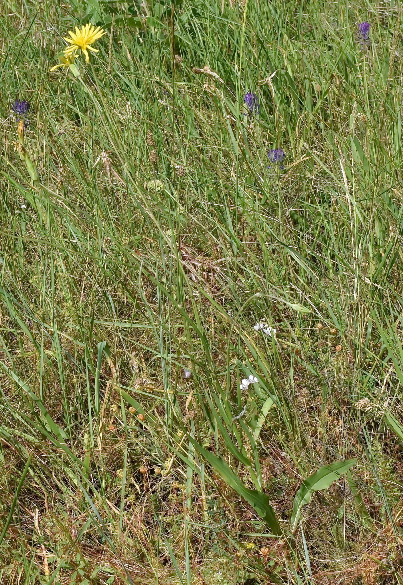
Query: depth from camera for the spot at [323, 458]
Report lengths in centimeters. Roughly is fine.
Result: 96
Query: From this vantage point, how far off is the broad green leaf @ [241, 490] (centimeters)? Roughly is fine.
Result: 92
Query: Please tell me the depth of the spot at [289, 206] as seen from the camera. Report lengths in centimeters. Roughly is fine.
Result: 122
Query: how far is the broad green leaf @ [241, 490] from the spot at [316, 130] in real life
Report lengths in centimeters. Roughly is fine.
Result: 59
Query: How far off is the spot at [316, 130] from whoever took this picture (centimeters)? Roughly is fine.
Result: 132
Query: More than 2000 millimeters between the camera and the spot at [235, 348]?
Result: no
